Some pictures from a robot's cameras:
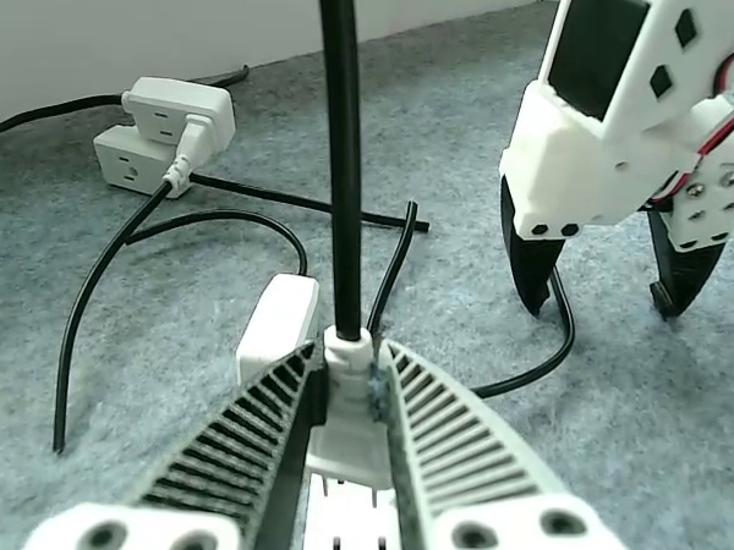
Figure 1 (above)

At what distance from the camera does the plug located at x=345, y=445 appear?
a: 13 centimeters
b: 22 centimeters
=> a
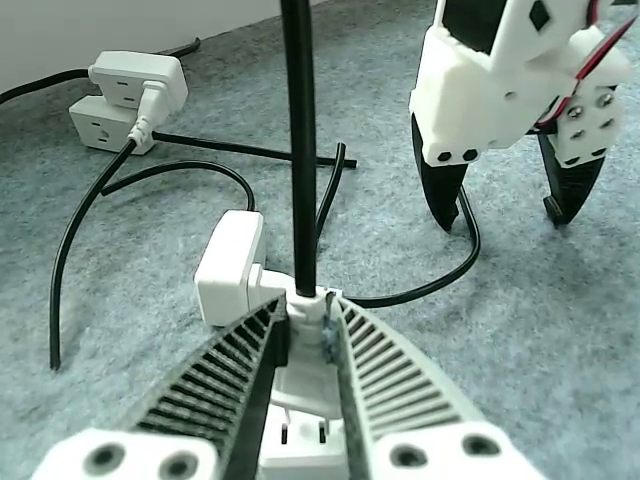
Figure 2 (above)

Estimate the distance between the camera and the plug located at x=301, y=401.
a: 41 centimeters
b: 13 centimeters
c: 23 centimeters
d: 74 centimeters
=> b
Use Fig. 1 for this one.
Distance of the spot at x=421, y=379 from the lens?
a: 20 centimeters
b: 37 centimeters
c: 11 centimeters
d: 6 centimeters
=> c
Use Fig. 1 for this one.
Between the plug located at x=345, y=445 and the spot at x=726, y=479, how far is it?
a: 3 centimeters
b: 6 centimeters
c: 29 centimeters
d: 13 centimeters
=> d
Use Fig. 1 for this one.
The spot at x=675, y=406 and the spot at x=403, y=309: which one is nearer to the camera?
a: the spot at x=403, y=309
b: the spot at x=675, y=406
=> b
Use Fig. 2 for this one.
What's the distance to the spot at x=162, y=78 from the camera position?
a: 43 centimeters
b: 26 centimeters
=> b
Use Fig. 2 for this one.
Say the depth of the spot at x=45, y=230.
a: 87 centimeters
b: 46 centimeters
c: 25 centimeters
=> c
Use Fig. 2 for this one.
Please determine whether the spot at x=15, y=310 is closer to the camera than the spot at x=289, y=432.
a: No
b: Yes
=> a
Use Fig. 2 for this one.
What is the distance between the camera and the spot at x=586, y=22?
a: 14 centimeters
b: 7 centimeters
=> a
